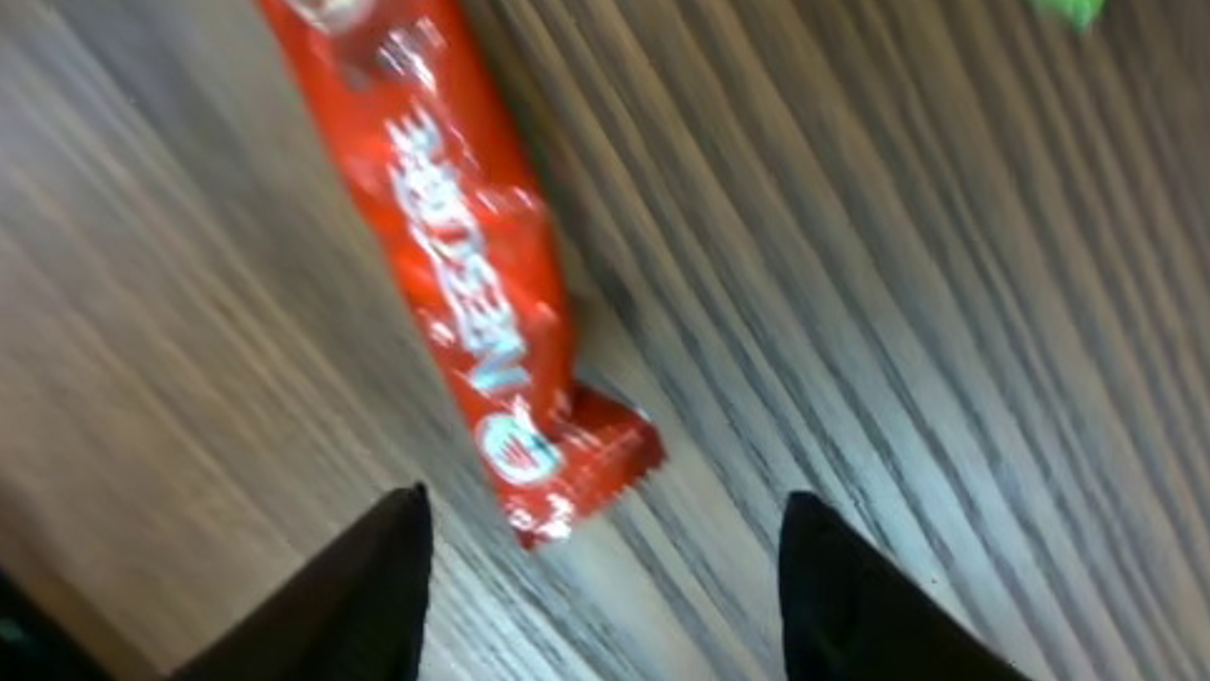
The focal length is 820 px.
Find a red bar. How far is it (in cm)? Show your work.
Location: (437, 211)
Edges: (334, 165), (494, 82)
Size in pixels = sqrt((494 - 334)**2 + (165 - 82)**2) = 180 px
Physical size ~ 2.9 cm
Depth = focal length * physical size / size in pixels = 820 * 2.9 / 180 = 13.2 cm
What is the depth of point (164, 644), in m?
0.165
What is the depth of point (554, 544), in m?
0.160
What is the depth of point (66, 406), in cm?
15.0
